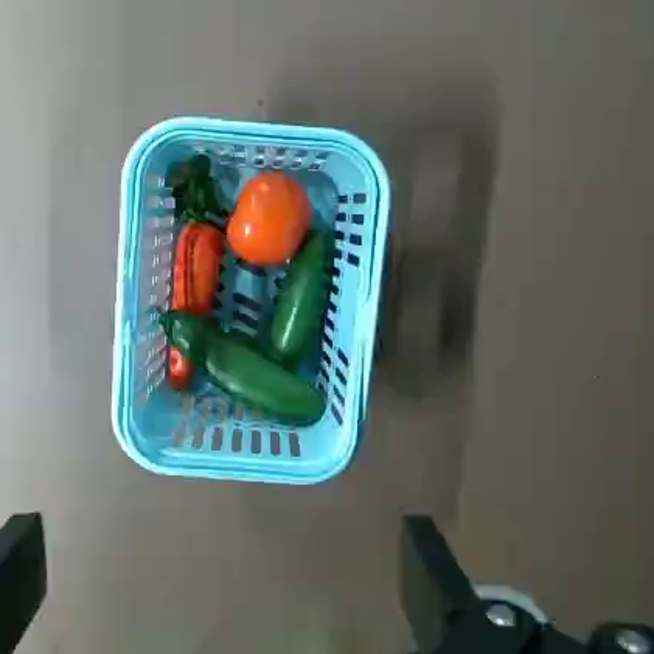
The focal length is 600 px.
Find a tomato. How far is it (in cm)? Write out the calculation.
Pixel: (271, 216)
Edges: (252, 265), (288, 175)
Apparent span = √((288 − 252)² + (265 − 175)²) = 97 px
True span ≈ 8.5 cm
Distance = focal length × true span / apparent span = 600 × 8.5 / 97 = 52.6 cm
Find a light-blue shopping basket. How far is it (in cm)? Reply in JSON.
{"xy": [253, 129], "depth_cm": 43.6}
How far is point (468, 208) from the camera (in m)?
0.60
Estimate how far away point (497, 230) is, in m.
0.60
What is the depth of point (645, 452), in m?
0.65
